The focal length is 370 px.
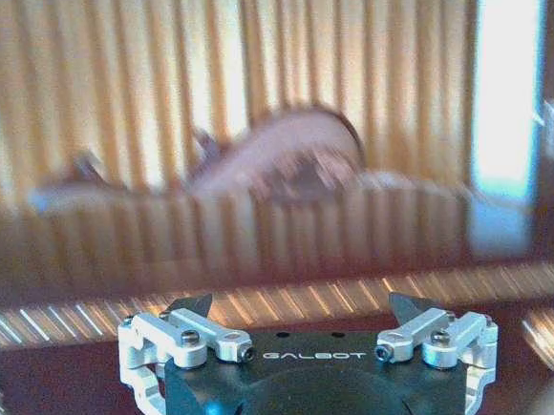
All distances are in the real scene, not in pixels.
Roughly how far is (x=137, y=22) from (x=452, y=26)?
1994mm

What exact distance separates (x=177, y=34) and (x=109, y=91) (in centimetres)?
53.1

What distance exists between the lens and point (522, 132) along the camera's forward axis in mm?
1741

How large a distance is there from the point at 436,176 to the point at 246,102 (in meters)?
1.404

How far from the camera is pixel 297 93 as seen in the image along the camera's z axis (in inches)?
95.41

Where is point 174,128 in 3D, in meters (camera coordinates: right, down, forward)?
(-0.638, -0.493, 2.342)

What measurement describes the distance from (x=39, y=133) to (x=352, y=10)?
2078 millimetres

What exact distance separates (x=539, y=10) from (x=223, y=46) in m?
1.617

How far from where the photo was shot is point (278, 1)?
2.312m

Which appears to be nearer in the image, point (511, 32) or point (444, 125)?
point (511, 32)

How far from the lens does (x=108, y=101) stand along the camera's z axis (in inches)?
89.53

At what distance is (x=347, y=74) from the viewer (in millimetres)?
2430

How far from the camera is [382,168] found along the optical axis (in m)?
2.548

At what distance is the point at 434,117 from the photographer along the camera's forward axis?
253.2cm

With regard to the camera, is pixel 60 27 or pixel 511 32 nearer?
pixel 511 32

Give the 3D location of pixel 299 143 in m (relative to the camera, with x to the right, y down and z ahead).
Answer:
(0.111, -0.312, 1.830)

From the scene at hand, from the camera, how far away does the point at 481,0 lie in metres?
1.999

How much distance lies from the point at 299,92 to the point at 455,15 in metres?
1.143

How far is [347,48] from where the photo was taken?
2.401m

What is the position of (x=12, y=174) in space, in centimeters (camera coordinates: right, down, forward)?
(-161.9, -20.5, 230.1)

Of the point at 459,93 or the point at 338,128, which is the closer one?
the point at 338,128
